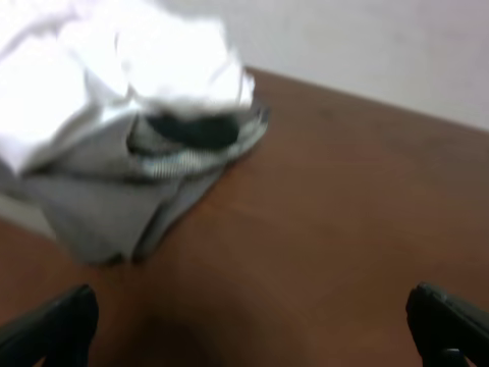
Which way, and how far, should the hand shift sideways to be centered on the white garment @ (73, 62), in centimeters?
10.0cm left.
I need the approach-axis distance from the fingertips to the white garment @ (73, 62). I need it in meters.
0.123m.
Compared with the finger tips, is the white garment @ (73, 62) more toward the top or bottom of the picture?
Top.
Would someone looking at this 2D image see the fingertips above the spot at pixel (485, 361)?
Yes.
